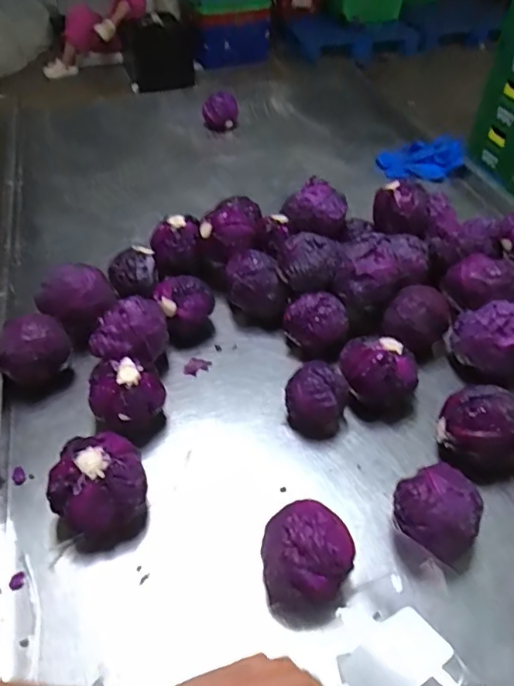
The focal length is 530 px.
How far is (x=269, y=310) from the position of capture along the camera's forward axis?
3.127ft

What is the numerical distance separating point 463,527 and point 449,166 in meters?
1.085

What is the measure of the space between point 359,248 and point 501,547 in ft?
1.616

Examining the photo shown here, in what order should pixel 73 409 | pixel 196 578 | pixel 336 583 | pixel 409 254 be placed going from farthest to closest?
pixel 409 254, pixel 73 409, pixel 196 578, pixel 336 583

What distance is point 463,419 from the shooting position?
2.333ft

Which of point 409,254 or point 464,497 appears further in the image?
point 409,254

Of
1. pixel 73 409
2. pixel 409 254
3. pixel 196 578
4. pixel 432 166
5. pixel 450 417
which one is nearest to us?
pixel 196 578

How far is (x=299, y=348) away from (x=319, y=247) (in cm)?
17.6

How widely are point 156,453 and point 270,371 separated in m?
0.236

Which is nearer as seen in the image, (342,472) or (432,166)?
(342,472)

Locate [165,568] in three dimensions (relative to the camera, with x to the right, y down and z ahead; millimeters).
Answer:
(-113, 279, 651)

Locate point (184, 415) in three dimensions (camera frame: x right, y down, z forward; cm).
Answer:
(-11.3, 11.3, 82.4)

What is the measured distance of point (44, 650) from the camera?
583 mm

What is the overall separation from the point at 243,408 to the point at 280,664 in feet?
1.429

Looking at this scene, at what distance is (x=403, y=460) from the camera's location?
2.527 ft

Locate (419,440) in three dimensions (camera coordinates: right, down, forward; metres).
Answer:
(0.247, 0.147, 0.798)

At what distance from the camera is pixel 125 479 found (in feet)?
2.103

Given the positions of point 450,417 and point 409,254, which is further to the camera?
point 409,254

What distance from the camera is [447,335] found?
904 millimetres

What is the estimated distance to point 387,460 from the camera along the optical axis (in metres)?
0.769

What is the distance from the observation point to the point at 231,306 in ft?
3.254

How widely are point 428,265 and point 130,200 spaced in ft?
2.486

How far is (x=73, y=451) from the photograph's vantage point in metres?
0.658
